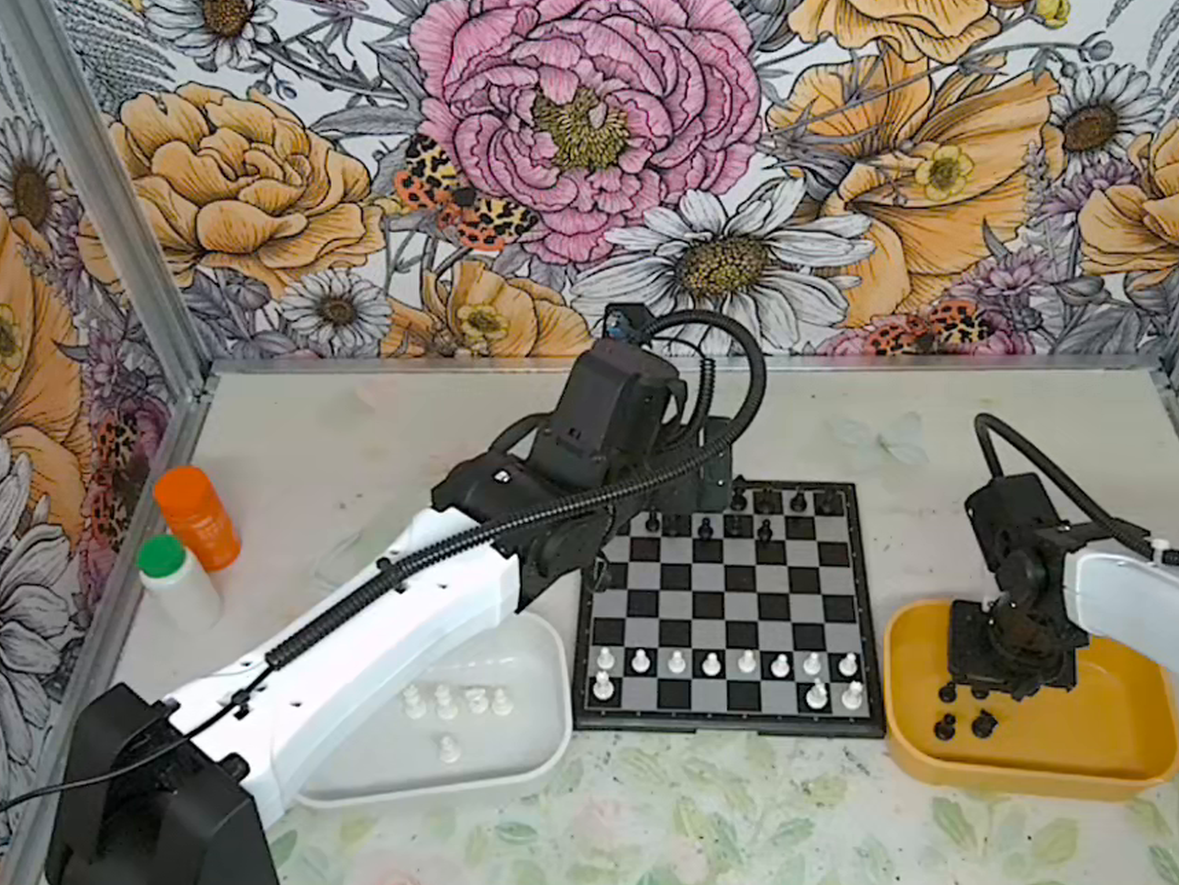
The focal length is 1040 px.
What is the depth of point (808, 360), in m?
1.295
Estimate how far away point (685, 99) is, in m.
1.033
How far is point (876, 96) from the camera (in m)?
1.032
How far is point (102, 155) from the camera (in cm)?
104.3
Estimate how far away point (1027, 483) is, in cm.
81.2
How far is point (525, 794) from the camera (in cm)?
89.8
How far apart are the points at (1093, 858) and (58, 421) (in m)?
1.017
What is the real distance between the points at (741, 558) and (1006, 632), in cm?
30.3
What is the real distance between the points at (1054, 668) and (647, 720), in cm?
35.1
